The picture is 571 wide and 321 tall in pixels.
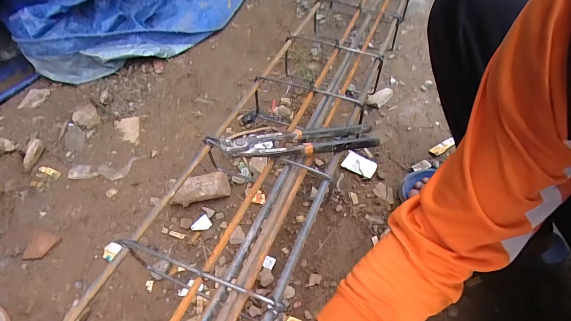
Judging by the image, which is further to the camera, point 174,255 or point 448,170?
point 174,255

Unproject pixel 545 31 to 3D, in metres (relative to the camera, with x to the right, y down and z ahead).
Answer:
(0.169, -0.084, 0.212)

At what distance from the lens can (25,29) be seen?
78.4 centimetres

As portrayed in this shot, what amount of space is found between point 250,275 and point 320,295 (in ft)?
0.77

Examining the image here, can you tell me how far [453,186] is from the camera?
0.30 meters

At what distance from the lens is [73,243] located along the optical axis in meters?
0.57

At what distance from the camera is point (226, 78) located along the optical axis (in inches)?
34.12

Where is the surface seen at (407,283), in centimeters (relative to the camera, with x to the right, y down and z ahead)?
(12.3, 12.4, 32.8)

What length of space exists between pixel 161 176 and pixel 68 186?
17.4cm

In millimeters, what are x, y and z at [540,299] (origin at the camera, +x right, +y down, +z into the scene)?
(467, 255, 596)

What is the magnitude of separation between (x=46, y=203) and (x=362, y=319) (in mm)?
608

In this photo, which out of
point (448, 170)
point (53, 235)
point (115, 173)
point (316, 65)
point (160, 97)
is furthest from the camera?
point (316, 65)

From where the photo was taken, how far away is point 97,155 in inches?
27.31

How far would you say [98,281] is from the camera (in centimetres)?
33.8

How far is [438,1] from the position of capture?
0.40 meters

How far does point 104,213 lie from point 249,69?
0.51m

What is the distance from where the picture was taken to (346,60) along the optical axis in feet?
2.03

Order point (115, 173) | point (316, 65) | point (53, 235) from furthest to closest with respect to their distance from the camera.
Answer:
point (316, 65), point (115, 173), point (53, 235)

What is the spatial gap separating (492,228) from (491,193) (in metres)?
0.03

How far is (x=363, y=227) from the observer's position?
0.62 m

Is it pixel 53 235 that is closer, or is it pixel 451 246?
pixel 451 246

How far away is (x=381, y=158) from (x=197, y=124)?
0.43 m

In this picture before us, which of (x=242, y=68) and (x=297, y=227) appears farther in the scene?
(x=242, y=68)
